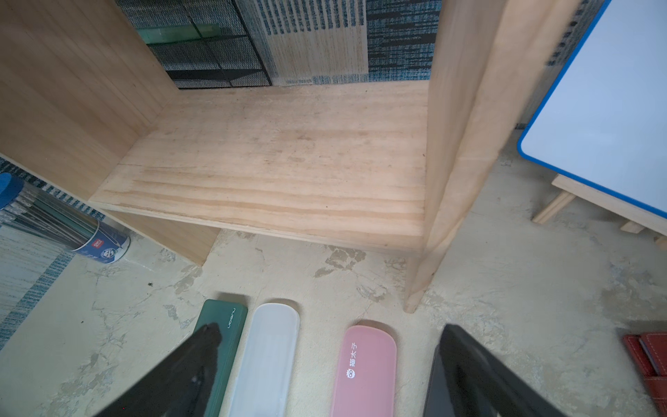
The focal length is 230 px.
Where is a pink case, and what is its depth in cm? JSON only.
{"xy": [367, 359], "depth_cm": 32.1}
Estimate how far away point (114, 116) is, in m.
0.293
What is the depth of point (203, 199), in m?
0.248
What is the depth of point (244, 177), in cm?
25.2
